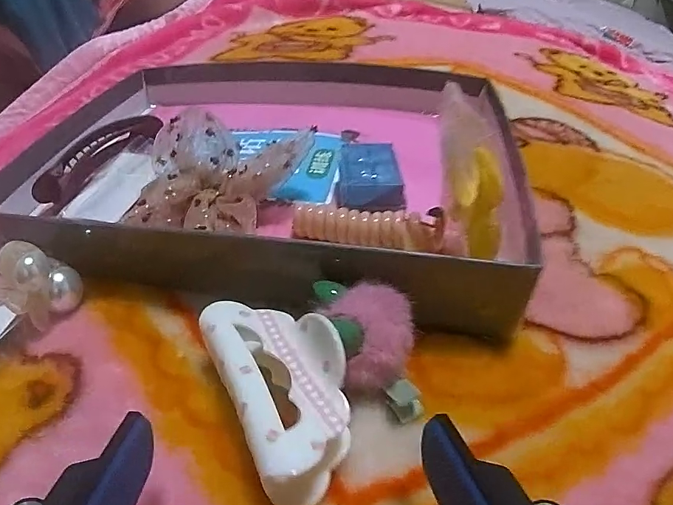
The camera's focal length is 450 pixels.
Prompt: Would turning the camera left swing it away from or toward the tray at (461, 295)?
Response: Away from.

Prompt: With the camera turning leftward, would whatever is at the centre of the current view leave the shot later or earlier than the tray at (461, 295)?
Response: Later.

